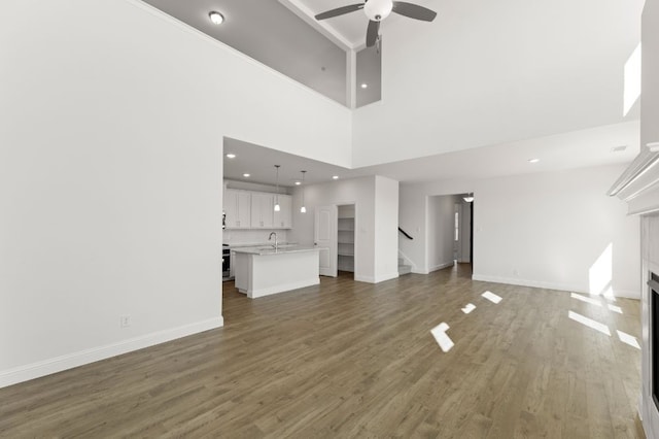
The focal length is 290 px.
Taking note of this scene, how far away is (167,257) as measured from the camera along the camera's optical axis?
11.6ft

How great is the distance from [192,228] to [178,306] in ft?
3.23

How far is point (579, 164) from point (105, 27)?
7.88 metres

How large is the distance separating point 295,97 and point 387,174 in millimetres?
3049

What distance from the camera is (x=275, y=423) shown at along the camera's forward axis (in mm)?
2033

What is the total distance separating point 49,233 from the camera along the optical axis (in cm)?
276

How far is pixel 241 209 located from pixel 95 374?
18.2 ft

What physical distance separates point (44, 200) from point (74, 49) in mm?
1539

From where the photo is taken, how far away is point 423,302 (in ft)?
17.3

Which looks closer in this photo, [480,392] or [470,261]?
[480,392]

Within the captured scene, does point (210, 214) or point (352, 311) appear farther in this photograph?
point (352, 311)

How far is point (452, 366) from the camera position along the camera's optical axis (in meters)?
2.88

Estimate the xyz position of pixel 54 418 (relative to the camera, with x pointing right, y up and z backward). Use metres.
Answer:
(-1.99, -1.44, -2.10)

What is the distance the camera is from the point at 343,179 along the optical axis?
789 centimetres

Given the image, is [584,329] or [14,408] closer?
[14,408]

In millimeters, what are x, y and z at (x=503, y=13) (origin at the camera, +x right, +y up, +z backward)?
(2640, 3126, -4430)

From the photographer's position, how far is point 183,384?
8.32 ft

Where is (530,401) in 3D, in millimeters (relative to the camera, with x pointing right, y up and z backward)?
(1588, -1434, -2297)

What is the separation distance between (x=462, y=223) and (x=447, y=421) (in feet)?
34.6

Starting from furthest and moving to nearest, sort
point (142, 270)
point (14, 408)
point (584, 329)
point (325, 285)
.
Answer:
point (325, 285)
point (584, 329)
point (142, 270)
point (14, 408)

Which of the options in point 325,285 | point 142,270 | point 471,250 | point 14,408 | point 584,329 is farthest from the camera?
point 471,250

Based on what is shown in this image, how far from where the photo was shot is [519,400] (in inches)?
90.9

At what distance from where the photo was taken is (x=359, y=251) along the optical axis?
24.5 feet
